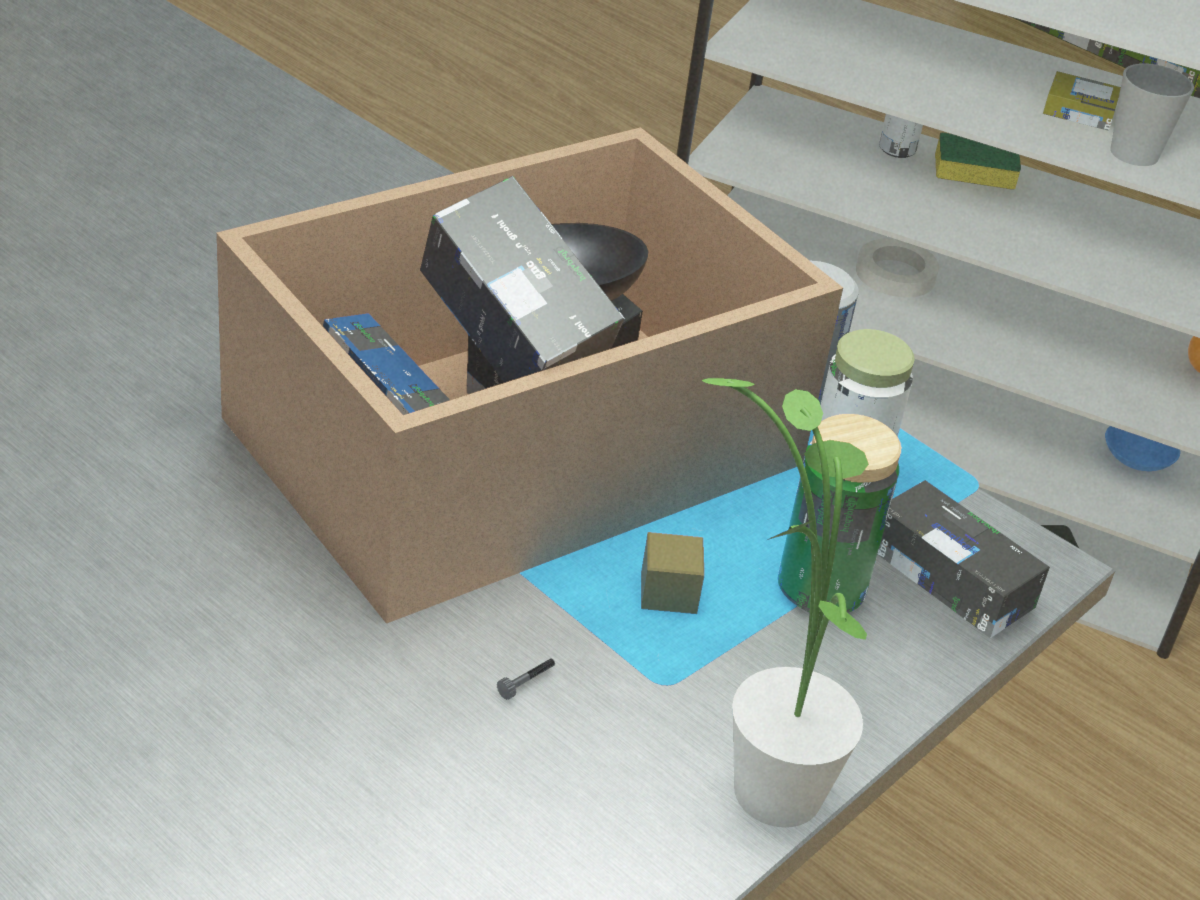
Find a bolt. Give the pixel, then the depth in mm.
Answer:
[511,685], 1229 mm

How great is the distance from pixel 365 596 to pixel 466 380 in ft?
0.875

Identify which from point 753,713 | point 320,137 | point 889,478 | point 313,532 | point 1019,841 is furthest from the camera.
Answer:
point 1019,841

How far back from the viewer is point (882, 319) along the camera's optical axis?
8.342 ft

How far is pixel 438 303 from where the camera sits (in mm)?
1482

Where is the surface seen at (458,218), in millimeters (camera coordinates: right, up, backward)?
(-98, 160, -1268)

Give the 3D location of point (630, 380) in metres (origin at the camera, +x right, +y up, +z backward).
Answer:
(0.021, 0.048, -1.280)

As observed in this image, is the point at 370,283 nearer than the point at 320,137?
Yes

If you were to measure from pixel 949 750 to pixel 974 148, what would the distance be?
0.819 m

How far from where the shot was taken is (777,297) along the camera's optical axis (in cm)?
134.3

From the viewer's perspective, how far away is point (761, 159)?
2.513 m

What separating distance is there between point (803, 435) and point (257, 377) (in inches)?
16.70

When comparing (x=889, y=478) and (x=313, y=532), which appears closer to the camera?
(x=889, y=478)

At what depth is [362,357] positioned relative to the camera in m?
1.344

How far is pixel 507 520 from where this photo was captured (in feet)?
4.235

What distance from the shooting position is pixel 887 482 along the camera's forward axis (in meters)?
1.261

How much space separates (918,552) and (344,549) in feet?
1.376

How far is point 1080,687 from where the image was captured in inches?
98.90

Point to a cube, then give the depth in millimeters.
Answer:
(672, 573), 1294 millimeters
